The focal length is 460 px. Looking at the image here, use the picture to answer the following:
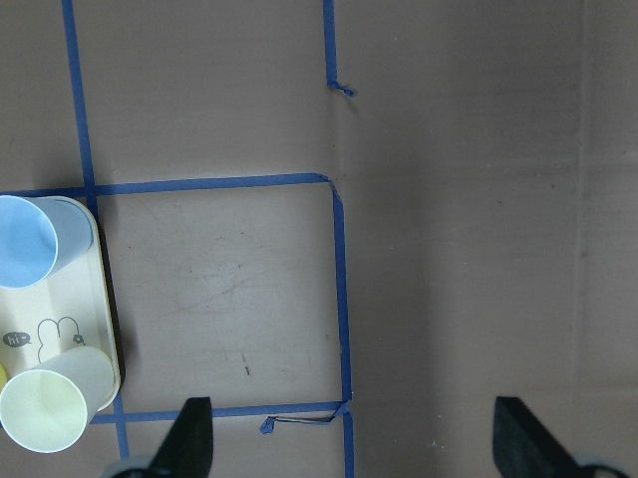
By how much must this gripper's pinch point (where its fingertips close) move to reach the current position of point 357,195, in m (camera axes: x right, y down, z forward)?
(0.023, -0.102, 0.294)

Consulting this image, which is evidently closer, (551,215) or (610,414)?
(551,215)

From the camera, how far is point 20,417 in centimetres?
41.3

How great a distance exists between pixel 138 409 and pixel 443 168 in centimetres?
40.1

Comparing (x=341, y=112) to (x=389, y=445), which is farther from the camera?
(x=389, y=445)

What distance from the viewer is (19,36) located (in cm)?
42.8

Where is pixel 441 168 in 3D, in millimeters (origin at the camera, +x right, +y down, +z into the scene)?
(117, -70, 451)

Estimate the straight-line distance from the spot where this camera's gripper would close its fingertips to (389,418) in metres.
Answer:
0.360

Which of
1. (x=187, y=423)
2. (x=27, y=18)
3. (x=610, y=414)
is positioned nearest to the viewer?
(x=187, y=423)

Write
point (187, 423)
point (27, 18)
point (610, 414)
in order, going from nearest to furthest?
1. point (187, 423)
2. point (27, 18)
3. point (610, 414)

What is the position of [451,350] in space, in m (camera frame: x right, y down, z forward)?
(0.134, 0.113, 0.479)

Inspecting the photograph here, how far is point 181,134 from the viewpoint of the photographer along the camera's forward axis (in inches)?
17.48

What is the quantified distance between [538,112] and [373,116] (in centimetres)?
15.9

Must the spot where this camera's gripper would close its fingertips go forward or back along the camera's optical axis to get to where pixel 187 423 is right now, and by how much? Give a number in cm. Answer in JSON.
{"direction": "back", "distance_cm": 3.4}

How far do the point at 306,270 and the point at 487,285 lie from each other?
18.5 centimetres

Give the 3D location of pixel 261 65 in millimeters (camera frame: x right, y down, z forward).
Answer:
(-56, -165, 434)

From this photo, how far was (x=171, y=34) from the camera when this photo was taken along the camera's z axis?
0.429 meters

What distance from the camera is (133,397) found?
48.5 cm

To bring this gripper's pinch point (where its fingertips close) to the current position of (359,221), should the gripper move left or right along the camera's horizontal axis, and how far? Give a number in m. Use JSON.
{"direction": "right", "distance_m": 0.025}

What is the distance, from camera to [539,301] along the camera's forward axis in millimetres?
472

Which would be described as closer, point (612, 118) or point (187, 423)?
point (187, 423)

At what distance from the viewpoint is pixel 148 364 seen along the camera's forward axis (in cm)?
48.0

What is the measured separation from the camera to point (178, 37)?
430 millimetres

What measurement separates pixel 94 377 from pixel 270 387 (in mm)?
169

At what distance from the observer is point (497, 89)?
44.0cm

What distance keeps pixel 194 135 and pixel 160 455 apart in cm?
37.6

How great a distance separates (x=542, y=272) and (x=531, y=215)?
60mm
